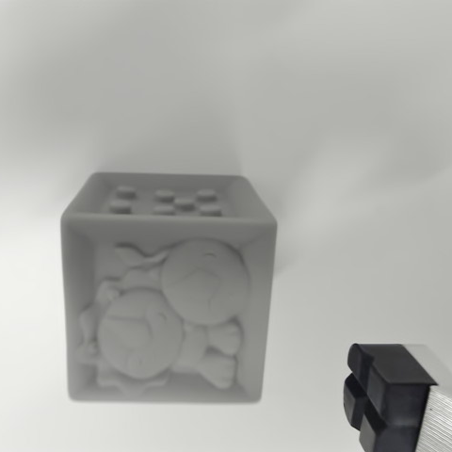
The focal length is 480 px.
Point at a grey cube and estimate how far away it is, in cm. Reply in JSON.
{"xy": [169, 253], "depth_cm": 12.5}
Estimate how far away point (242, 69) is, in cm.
15.6
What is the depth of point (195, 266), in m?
0.125
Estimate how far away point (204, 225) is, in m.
0.122
